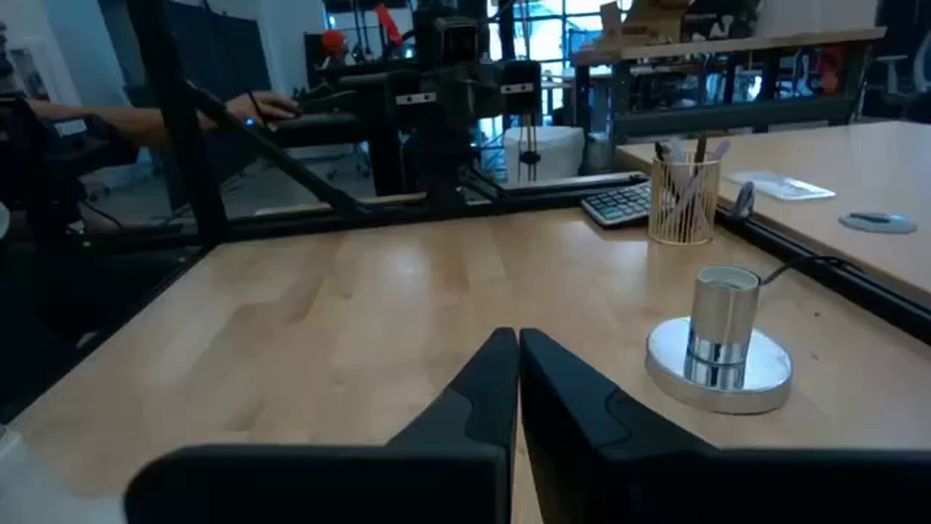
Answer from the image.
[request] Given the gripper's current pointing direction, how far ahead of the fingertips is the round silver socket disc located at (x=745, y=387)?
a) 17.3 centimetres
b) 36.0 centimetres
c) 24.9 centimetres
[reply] a
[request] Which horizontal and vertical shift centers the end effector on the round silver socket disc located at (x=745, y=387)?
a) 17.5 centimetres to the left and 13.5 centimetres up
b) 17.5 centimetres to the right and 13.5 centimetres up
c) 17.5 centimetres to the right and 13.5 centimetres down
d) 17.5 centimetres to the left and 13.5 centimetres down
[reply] c
